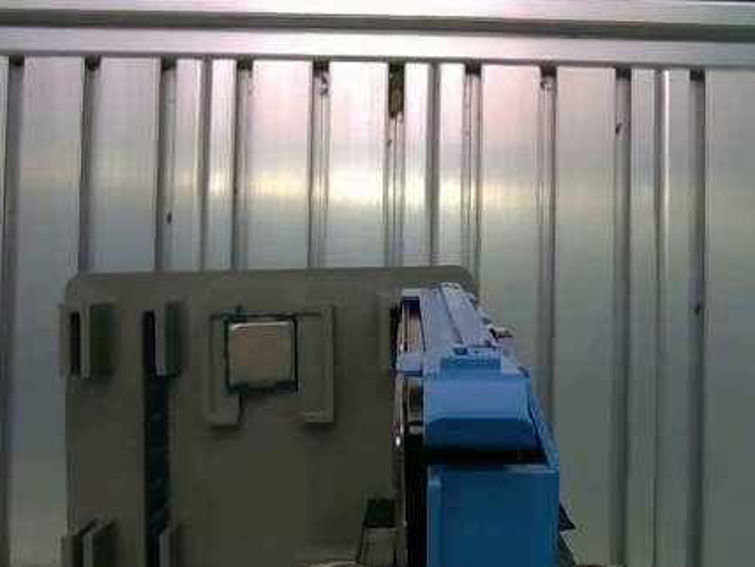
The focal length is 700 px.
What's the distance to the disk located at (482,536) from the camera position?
Approximately 11.0 centimeters.
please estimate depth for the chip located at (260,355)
Approximately 34.6 centimeters.
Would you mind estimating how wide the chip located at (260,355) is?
Approximately 3.3 centimeters.
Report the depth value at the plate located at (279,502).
Approximately 35.3 centimeters.
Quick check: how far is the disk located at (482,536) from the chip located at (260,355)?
Approximately 25.2 centimeters.
